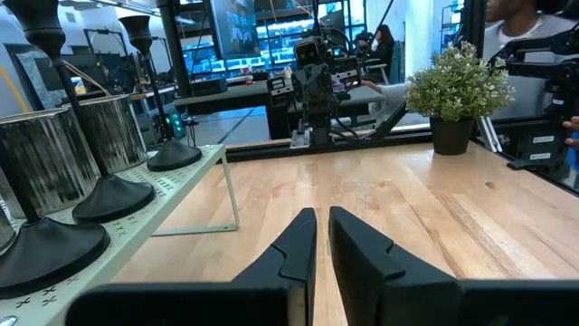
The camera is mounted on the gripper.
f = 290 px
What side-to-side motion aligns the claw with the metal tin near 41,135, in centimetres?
23.7 to the left

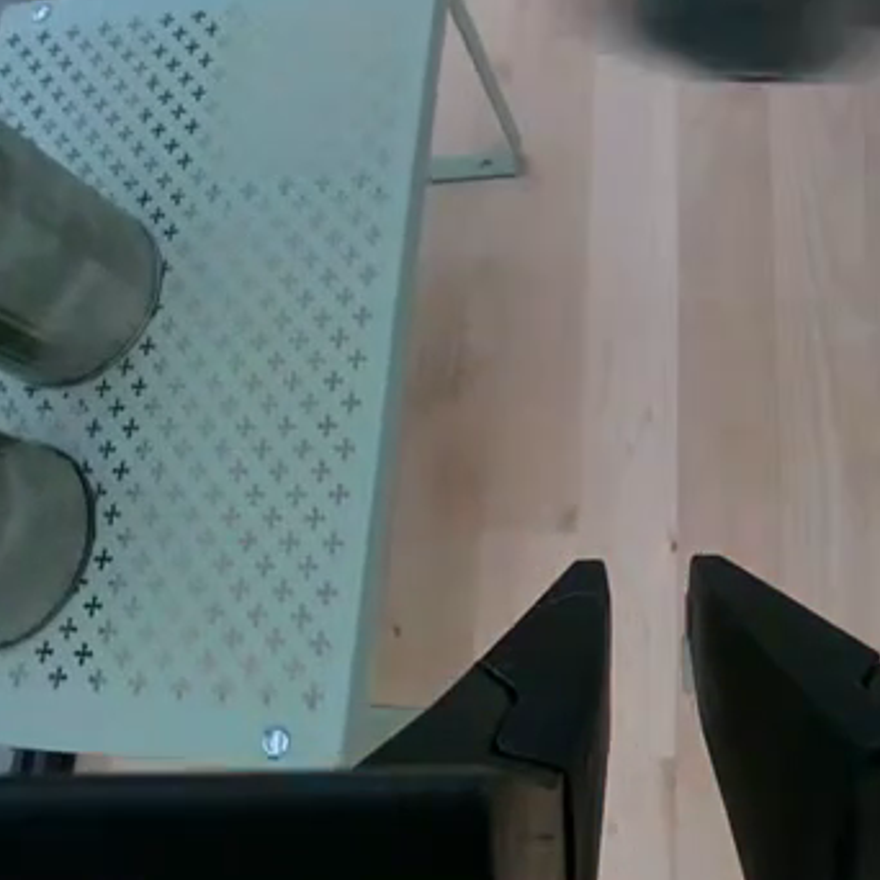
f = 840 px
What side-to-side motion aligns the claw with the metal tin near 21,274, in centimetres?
18.2 to the left

